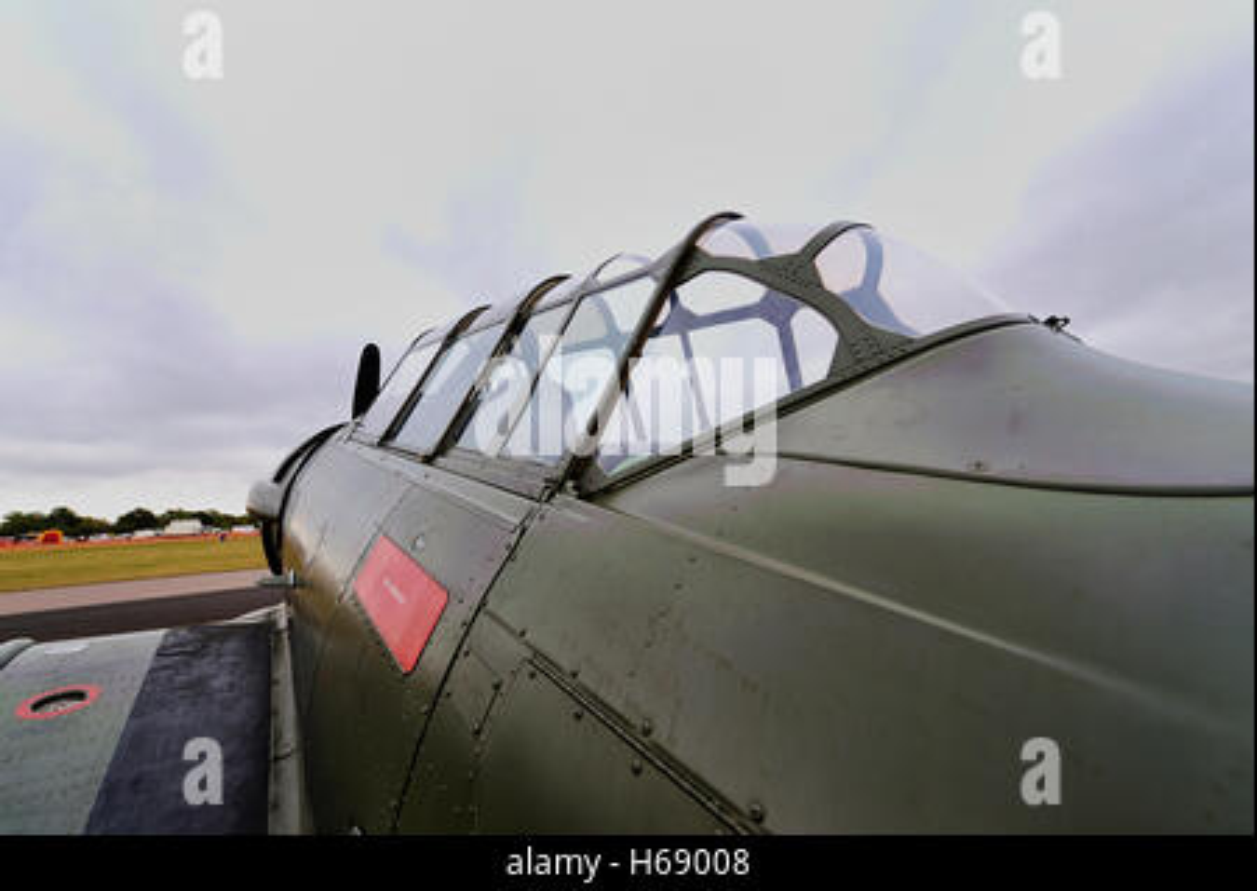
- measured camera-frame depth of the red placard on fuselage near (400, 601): 1.57 m
